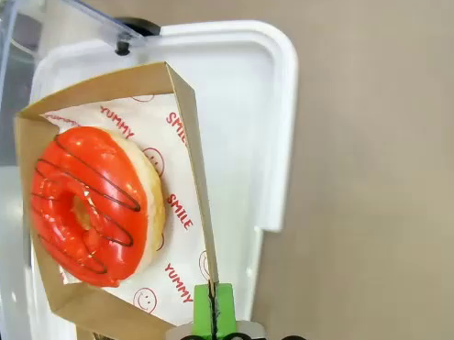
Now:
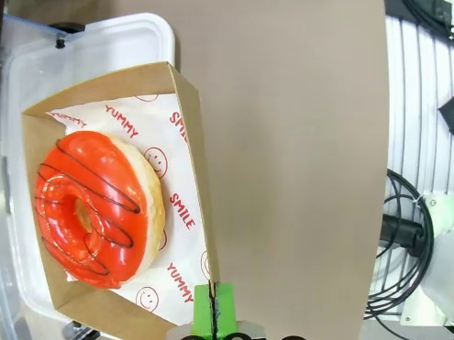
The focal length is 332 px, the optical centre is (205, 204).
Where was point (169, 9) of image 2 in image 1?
[282, 21]
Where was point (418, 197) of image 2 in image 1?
out of view
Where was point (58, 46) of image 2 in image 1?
[119, 51]
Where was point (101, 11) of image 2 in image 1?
[180, 11]
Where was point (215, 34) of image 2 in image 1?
[348, 66]
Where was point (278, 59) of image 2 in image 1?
[426, 114]
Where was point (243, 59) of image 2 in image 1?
[384, 107]
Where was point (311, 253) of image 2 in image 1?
out of view
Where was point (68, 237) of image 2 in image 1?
moved
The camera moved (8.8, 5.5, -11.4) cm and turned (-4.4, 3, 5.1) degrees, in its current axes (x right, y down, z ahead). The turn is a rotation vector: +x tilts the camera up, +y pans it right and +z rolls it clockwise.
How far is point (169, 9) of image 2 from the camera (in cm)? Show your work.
Match in image 1: (282, 21)
Lens distortion: too large to triangulate
Estimated depth ≈ 37.5 cm
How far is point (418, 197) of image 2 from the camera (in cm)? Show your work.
Match in image 1: out of view, so can't triangulate
Estimated depth ≈ 44.3 cm
